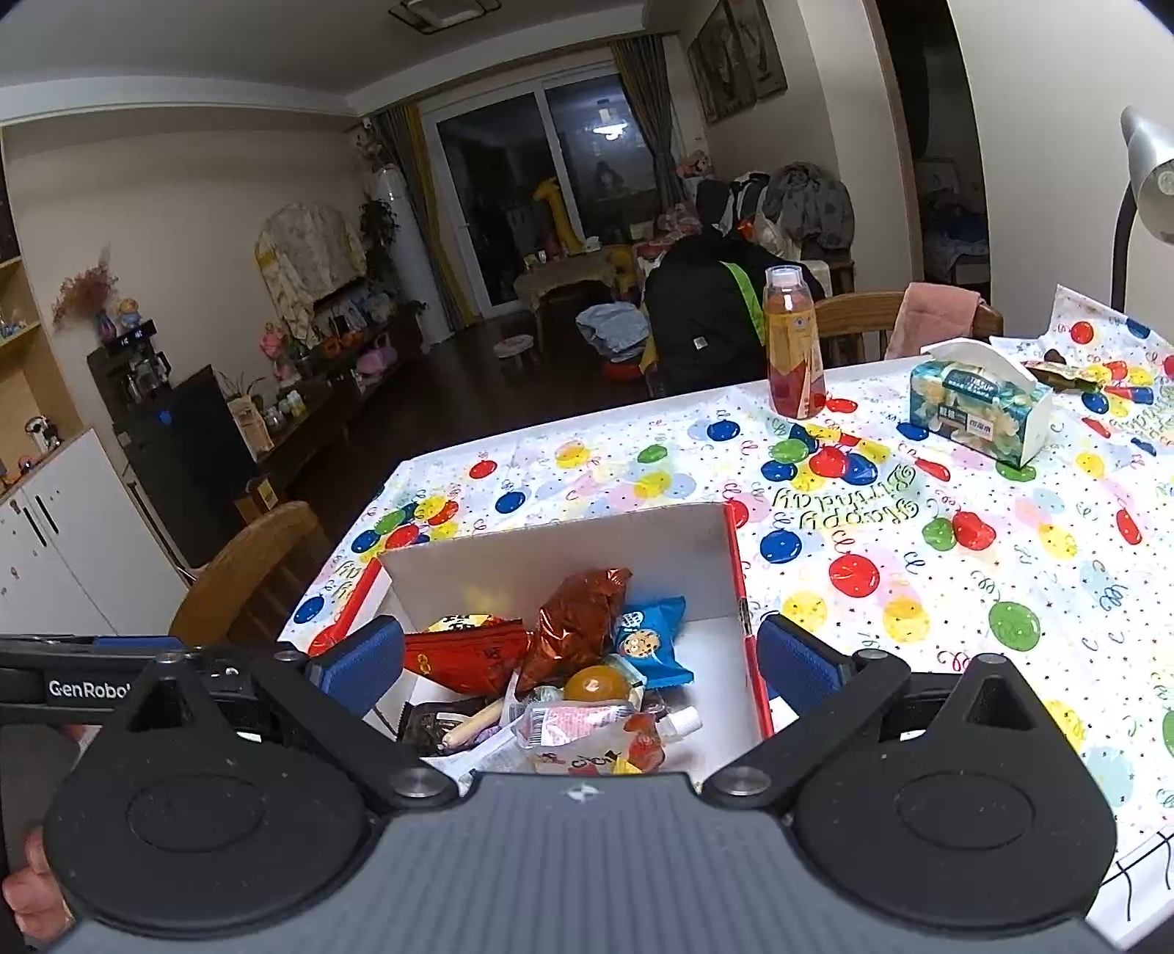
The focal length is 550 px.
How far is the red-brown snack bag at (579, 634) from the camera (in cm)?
36.9
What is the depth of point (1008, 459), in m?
0.451
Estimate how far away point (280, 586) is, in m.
0.772
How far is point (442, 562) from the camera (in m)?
0.423
